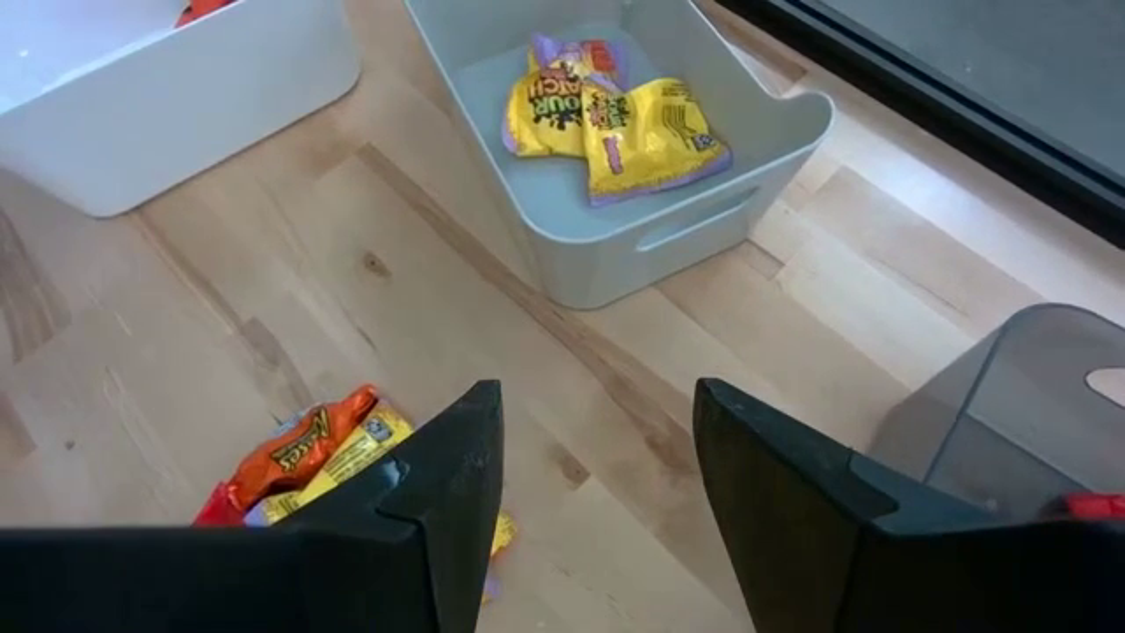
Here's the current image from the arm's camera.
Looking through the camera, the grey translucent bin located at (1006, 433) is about 25 cm away.
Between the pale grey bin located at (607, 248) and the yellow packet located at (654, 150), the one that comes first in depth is the pale grey bin.
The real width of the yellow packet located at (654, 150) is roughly 7 cm.
